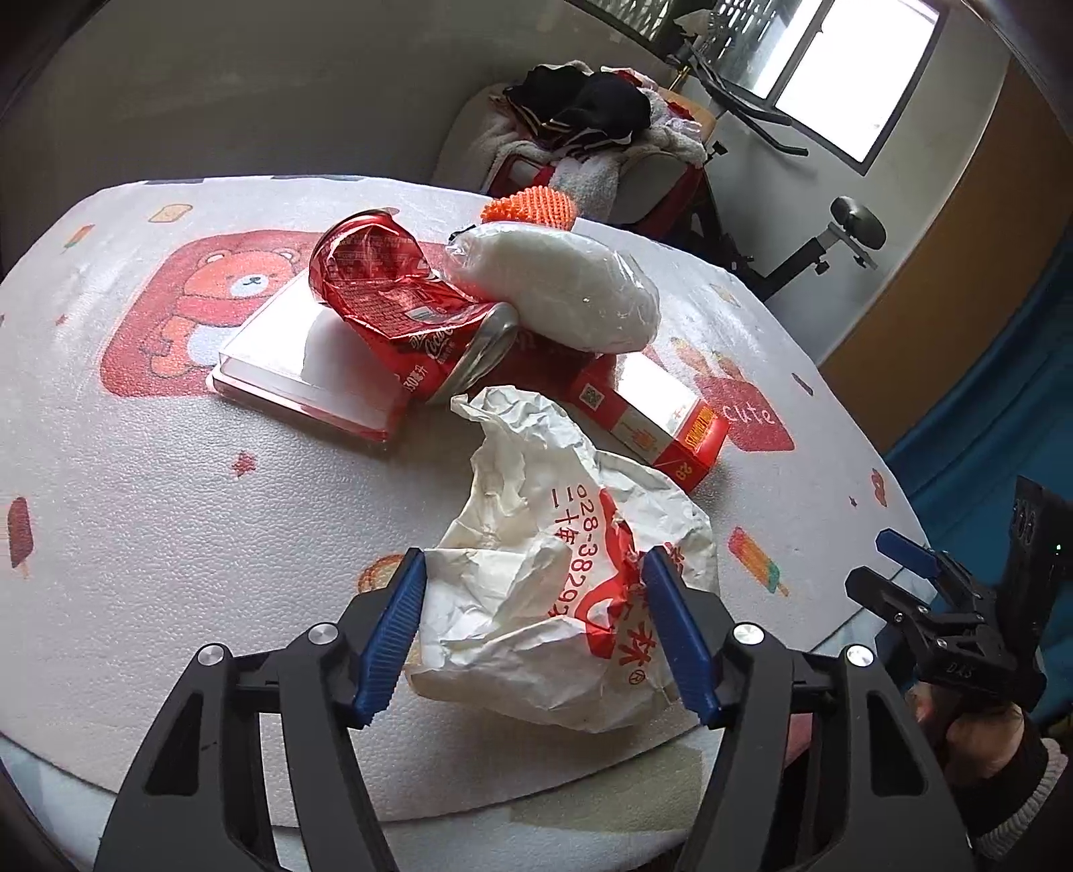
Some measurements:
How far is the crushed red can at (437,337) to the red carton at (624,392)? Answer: ~4.3 inches.
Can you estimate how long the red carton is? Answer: ~3.4 inches.
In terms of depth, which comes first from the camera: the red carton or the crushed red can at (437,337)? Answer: The crushed red can.
